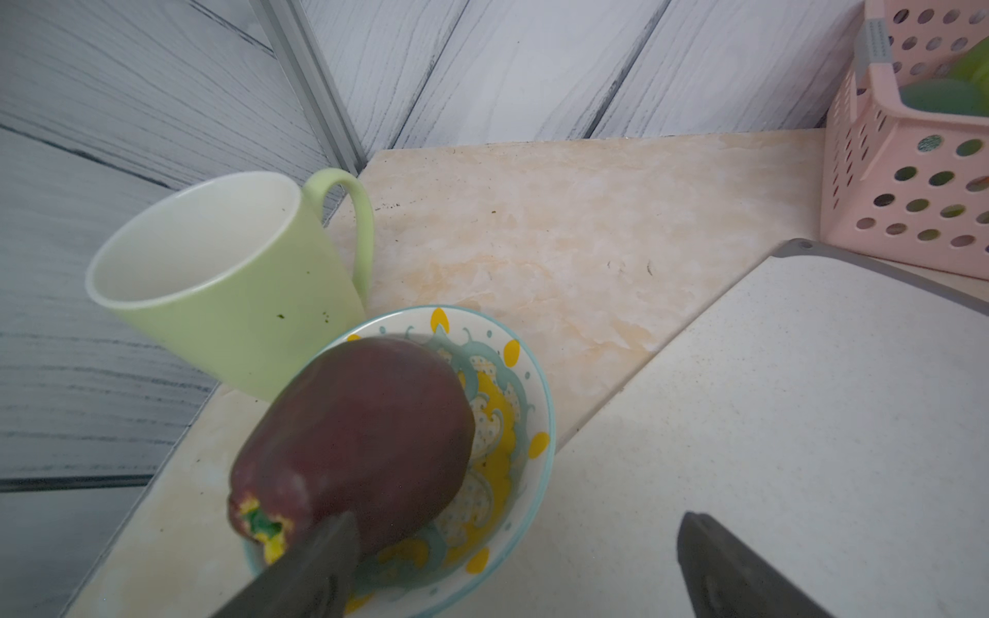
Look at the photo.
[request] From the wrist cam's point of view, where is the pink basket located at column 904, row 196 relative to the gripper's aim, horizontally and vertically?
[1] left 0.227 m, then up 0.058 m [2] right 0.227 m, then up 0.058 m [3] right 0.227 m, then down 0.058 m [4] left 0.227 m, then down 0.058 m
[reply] [2] right 0.227 m, then up 0.058 m
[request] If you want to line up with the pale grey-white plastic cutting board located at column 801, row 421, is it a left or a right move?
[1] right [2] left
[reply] [1] right
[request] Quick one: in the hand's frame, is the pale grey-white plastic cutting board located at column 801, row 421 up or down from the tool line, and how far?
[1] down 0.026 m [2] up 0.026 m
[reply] [1] down 0.026 m
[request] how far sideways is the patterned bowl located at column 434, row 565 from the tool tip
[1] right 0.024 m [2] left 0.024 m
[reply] [2] left 0.024 m
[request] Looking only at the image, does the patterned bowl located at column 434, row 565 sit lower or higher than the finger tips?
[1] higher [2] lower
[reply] [2] lower
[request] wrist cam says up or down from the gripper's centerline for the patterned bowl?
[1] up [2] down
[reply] [2] down
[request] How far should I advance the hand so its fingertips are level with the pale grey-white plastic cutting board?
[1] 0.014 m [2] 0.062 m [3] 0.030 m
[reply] [2] 0.062 m
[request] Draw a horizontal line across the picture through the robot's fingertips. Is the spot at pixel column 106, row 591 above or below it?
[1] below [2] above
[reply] [1] below
